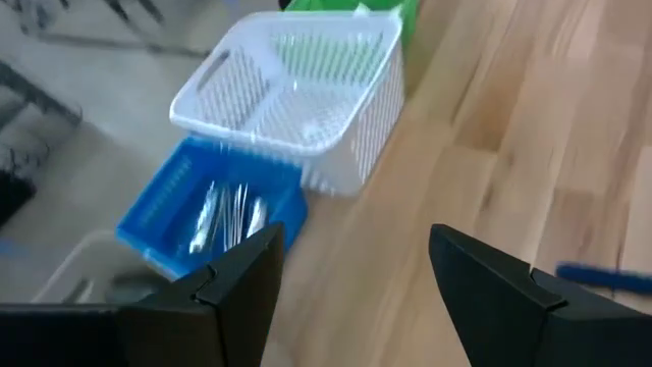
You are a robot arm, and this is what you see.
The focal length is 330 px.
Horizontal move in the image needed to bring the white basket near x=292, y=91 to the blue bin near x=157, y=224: left.
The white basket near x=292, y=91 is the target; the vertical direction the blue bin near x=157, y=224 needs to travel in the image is up.
